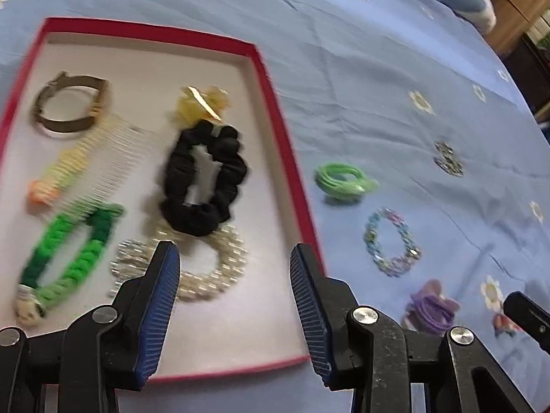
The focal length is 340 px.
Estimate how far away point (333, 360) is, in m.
0.067
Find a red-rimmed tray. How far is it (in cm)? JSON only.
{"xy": [245, 330], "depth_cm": 19.1}
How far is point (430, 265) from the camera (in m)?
0.277
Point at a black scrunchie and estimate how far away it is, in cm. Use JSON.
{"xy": [196, 219], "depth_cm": 19.5}
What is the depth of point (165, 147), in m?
0.252
